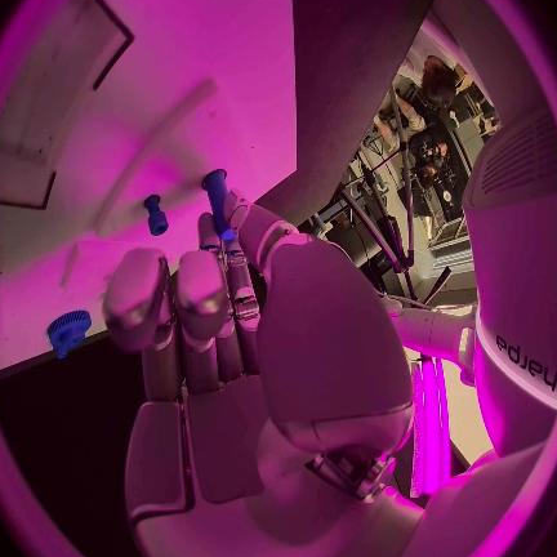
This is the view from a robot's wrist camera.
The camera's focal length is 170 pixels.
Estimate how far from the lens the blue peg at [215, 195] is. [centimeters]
11.4 centimeters
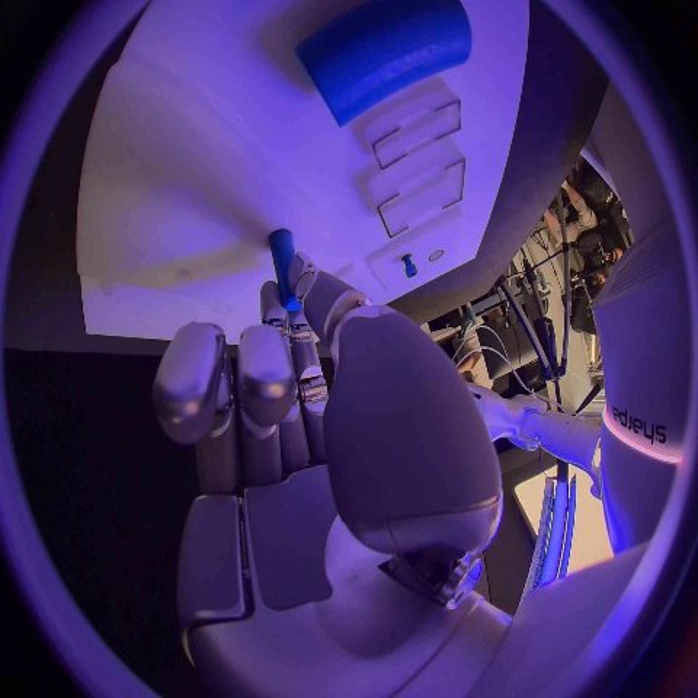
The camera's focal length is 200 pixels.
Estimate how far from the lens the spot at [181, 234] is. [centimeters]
9.5 centimeters
